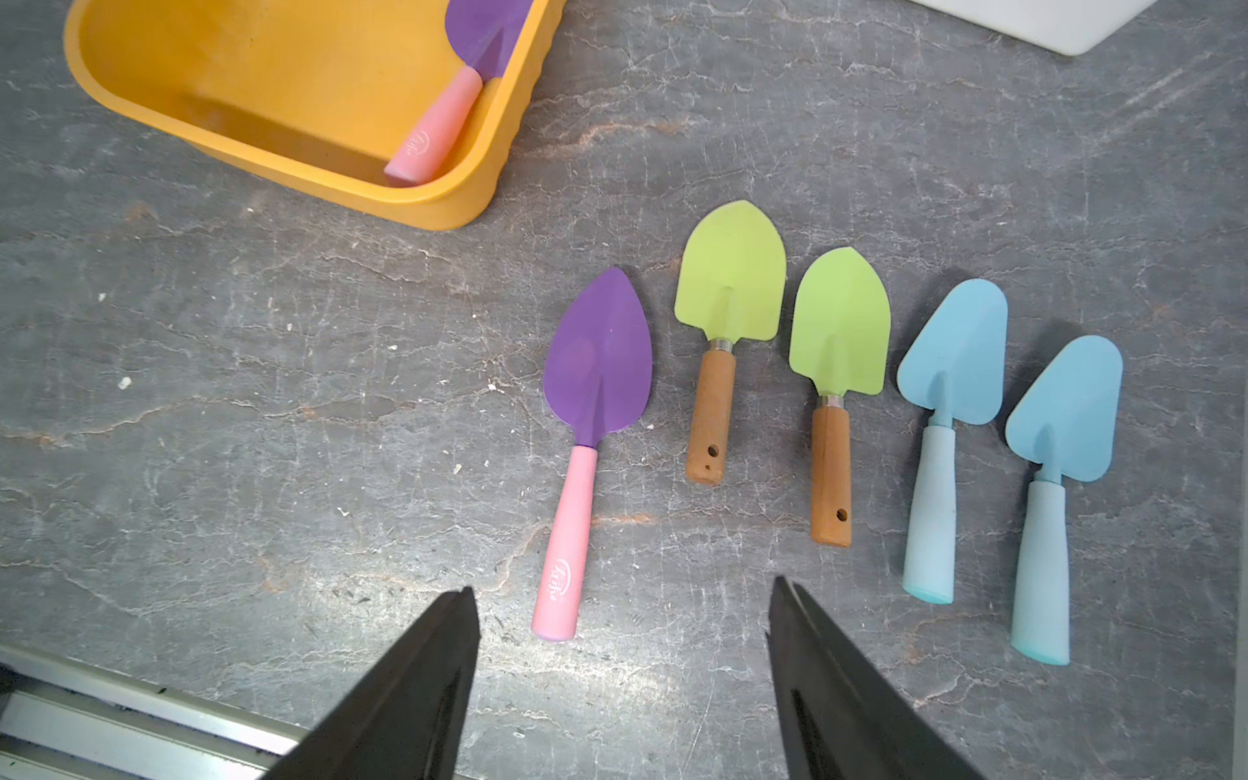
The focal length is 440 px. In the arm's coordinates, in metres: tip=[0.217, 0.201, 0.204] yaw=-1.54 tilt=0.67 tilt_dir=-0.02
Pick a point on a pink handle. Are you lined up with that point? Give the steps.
Pink handle: at (569, 534)
Where the gripper would land if it went straight down: (603, 526)
Offset right in the image ~ -0.021 m
Offset up in the image ~ -0.002 m
Image right, in the arm's axes = (cos(yaw), sin(yaw)) = (cos(-1.54), sin(-1.54)) = (0.031, -1.000)
Image up, in the arm's axes = (-sin(yaw), cos(yaw)) = (1.000, 0.031)
Move = offset right * image right + offset up * image up = -0.021 * (0.031, -1.000) + (-0.002) * (1.000, 0.031) = (-0.003, 0.021) m
Goal = tip + move = (0.217, 0.201) + (-0.003, 0.021) = (0.214, 0.222) m
Length of the move = sqrt((-0.003)**2 + 0.021**2) = 0.021 m
Lined up (within 0.02 m)? 0.021 >= 0.02, so no
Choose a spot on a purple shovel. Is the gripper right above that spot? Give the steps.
Purple shovel: at (600, 361)
Where the gripper would land if it went straight down: (603, 526)
Offset right in the image ~ -0.005 m
Offset up in the image ~ 0.100 m
Image right, in the arm's axes = (cos(yaw), sin(yaw)) = (cos(-1.54), sin(-1.54)) = (0.031, -1.000)
Image up, in the arm's axes = (-sin(yaw), cos(yaw)) = (1.000, 0.031)
Move = offset right * image right + offset up * image up = -0.005 * (0.031, -1.000) + 0.100 * (1.000, 0.031) = (0.100, 0.008) m
Goal = tip + move = (0.217, 0.201) + (0.100, 0.008) = (0.317, 0.209) m
Length of the move = sqrt(0.100**2 + 0.008**2) = 0.100 m
Lined up (within 0.02 m)? 0.100 >= 0.02, so no
